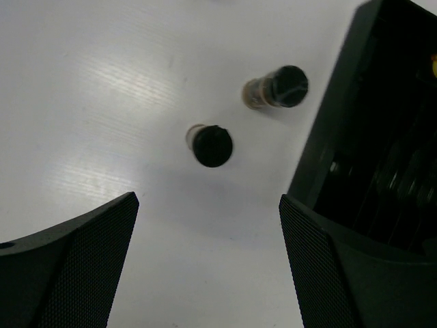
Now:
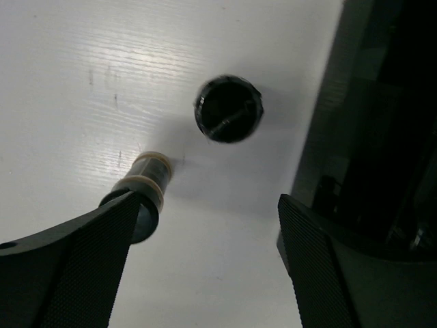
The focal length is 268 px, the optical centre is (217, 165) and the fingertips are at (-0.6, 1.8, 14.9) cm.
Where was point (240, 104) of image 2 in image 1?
[298, 82]
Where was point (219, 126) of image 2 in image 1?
[284, 94]
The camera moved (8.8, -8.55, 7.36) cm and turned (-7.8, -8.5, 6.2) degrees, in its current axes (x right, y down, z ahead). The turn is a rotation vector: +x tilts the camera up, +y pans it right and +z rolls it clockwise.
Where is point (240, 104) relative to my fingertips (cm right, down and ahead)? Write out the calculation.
Match in image 1: (298, 82)
Lens distortion: small
Without the rotation = (298, 82) rotated by (7.8, 8.5, -6.2) degrees = (337, 22)
Shift in x = 337 - 240 = 97 px
Pixels from centre = 337 - 217 = 120 px
Depth = (focal length · move right - pixels from centre · move ahead) / shift = (268 · 8.8 - 120 · 7.36) / 97 = (2358.4 - 883.2) / 97 = 1475.2 / 97 = 15.2 cm
Right of the camera = (x - centre x) · depth / focal length = (240 - 217) · 15.2 / 268 = 1.3 cm
Down from the camera = (y - centre y) · depth / focal length = (104 - 165) · 15.2 / 268 = -3.5 cm
From the fingertips = (right, down, depth) - fingertips = (1.3, -3.5, 15.2) - (-0.6, 1.8, 14.9) = (1.9, -5.3, 0.3) cm
Between the fingers? no
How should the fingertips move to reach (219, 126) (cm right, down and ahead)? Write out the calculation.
Match in image 1: (284, 94)
Lens distortion: small
Without the rotation = (284, 94) rotated by (7.8, 8.5, -6.2) degrees = (322, 39)
Shift in x = 322 - 219 = 103 px
Pixels from centre = 322 - 217 = 105 px
Depth = (focal length · move right - pixels from centre · move ahead) / shift = (268 · 8.8 - 105 · 7.36) / 103 = (2358.4 - 772.8) / 103 = 1585.6 / 103 = 15.4 cm
Right of the camera = (x - centre x) · depth / focal length = (219 - 217) · 15.4 / 268 = 0.1 cm
Down from the camera = (y - centre y) · depth / focal length = (126 - 165) · 15.4 / 268 = -2.2 cm
From the fingertips = (right, down, depth) - fingertips = (0.1, -2.2, 15.4) - (-0.6, 1.8, 14.9) = (0.7, -4.0, 0.5) cm
Between the fingers? no
